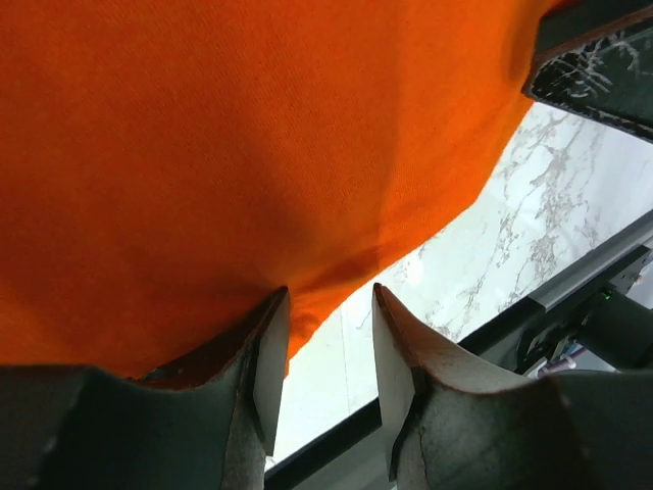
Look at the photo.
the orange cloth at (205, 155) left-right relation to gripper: left
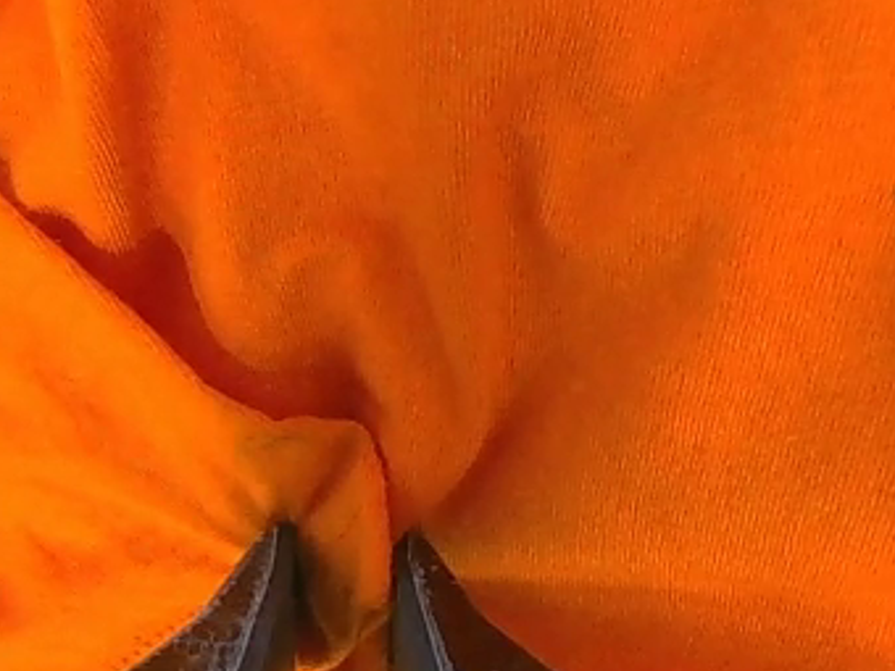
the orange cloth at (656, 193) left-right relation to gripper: right
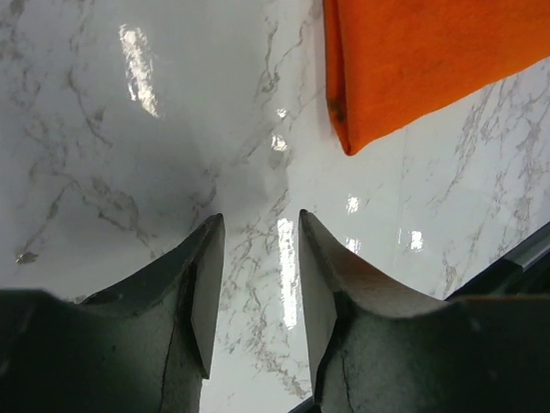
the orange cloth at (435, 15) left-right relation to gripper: right
